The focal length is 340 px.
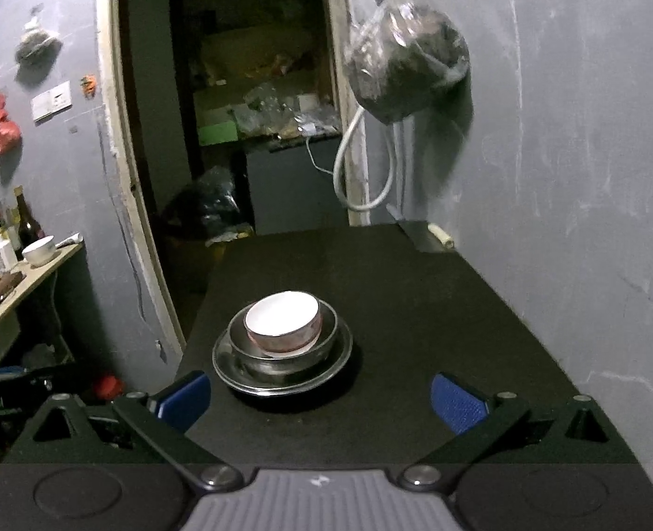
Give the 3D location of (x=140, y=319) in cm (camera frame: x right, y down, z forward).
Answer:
(-68.8, 19.0, 114.4)

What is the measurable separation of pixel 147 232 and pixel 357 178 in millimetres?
711

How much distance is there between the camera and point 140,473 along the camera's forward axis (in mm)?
48

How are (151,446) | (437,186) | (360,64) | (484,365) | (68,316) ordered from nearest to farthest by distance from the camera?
(151,446) → (484,365) → (360,64) → (437,186) → (68,316)

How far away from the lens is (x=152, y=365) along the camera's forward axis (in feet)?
4.05

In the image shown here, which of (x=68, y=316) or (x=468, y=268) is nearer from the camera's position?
(x=468, y=268)

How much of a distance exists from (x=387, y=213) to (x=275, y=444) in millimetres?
853

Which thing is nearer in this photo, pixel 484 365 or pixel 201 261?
pixel 484 365

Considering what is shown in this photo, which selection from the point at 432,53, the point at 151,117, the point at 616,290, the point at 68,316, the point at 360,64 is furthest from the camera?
the point at 151,117

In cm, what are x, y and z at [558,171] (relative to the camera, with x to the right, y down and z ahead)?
(27.2, -11.5, 33.3)

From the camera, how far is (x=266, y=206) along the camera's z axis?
4.643ft

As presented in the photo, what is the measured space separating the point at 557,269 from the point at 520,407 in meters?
0.37

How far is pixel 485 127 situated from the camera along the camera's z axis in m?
0.48

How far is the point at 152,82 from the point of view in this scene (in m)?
1.65

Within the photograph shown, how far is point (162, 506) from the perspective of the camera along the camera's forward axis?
0.133ft

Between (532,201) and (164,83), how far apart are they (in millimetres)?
2126

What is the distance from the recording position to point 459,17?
454mm

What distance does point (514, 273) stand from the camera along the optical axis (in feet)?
1.52

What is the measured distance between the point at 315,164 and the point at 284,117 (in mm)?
904

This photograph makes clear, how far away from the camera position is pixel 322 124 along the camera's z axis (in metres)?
1.47

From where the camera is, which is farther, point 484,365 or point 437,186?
point 437,186

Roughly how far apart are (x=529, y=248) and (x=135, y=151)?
1.12 meters

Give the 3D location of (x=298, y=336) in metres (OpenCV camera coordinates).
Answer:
(-0.029, 0.073, 0.356)
